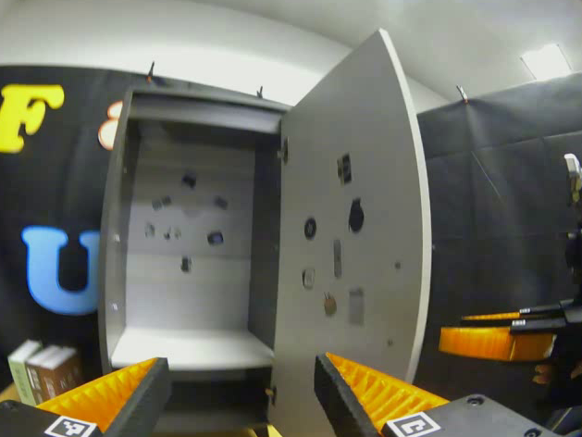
the books seen at (43, 369) distance from viewpoint: 40 centimetres
depth reading for the cabinet seen at (193, 255): 82 centimetres
depth order pixel (215, 53) vs pixel (229, 180) - farther: Pixel (215, 53)
range to pixel (377, 214): 36 centimetres
pixel (263, 55) depth (from camera): 123 centimetres
closer to viewer pixel (223, 101) vs pixel (219, 275): Pixel (223, 101)
sensor-to-pixel (4, 93) distance: 65 centimetres
